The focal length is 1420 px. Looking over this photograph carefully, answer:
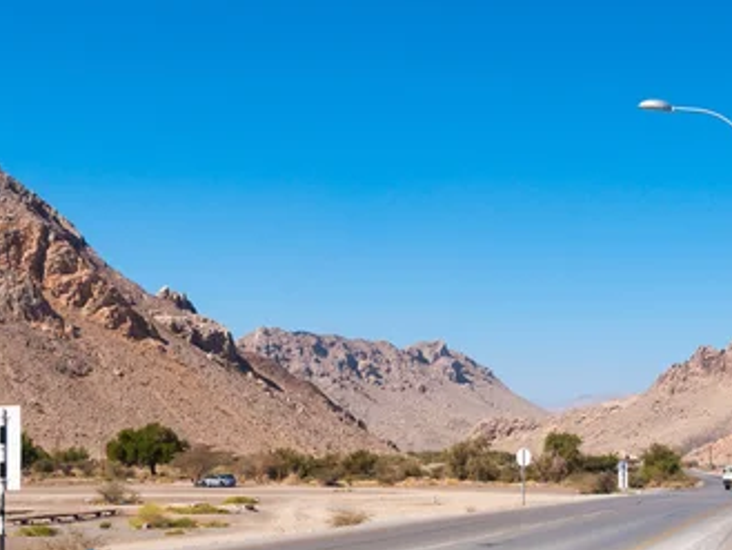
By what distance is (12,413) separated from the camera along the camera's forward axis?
24.8 metres

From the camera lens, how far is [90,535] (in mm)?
39995

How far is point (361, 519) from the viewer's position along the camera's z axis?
45483 mm

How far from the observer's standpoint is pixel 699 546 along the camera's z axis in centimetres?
2986

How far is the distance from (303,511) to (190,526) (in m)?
13.0

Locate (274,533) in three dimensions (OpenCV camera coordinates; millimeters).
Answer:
(-2572, 7286, 39948)

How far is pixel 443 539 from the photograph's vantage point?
109 ft

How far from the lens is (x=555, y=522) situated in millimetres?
41713

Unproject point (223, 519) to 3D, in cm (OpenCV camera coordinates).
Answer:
(-487, 838, 4848)

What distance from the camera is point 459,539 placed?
109ft

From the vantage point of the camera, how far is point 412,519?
153 feet

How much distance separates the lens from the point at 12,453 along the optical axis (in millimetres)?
24792

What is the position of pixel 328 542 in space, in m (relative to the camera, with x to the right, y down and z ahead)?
(-0.90, 6.34, 33.55)
